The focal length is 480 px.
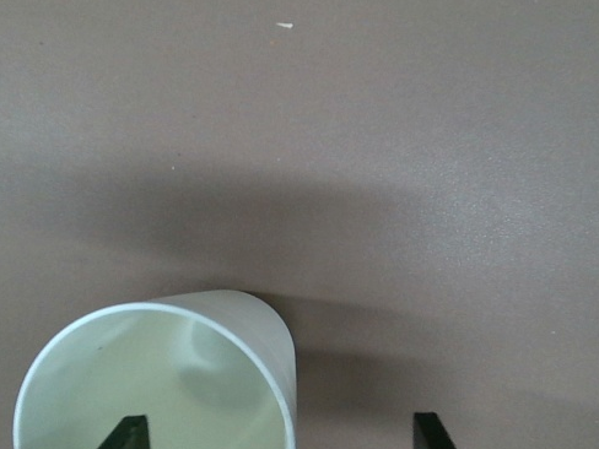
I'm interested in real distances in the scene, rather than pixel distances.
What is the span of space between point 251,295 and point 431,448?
9.7 cm

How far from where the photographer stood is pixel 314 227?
192 mm

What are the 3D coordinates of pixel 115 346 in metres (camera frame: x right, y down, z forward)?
(-0.062, 0.042, 0.160)

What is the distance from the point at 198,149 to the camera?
0.197 m

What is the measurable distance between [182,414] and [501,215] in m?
0.148

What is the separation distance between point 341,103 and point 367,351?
0.100 m

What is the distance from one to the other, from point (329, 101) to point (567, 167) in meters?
0.095

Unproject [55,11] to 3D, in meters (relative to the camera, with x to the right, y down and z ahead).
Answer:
(-0.100, -0.088, 0.202)

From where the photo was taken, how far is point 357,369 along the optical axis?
7.53 inches

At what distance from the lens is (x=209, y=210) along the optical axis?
0.645 feet

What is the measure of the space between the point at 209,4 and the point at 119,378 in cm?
14.7

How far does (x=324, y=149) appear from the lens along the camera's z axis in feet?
0.625

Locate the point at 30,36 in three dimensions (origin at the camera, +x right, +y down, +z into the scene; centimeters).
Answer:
(-11.2, -7.8, 20.4)

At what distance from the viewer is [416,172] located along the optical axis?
186 millimetres

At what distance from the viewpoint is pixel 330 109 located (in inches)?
7.47

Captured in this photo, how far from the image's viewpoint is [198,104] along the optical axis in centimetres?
19.6

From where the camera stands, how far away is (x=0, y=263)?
0.684 ft
